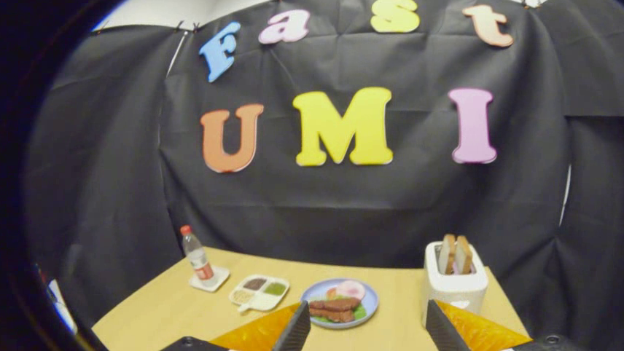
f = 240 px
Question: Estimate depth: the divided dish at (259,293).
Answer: roughly 56.1 centimeters

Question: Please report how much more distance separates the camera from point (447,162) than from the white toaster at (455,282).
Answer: roughly 35.8 centimeters

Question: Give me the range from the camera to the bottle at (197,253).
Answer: roughly 59.0 centimeters

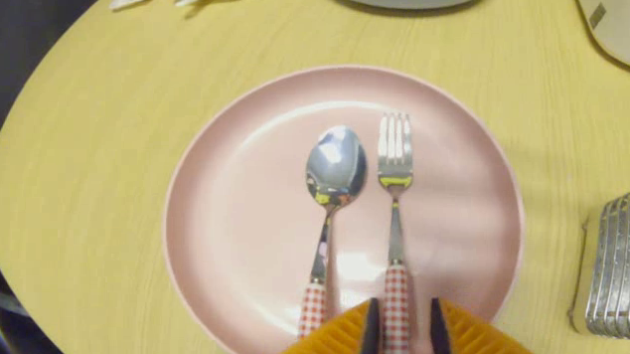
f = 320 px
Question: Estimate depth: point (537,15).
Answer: roughly 23.1 centimeters

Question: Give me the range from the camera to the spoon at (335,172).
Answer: roughly 17.4 centimeters

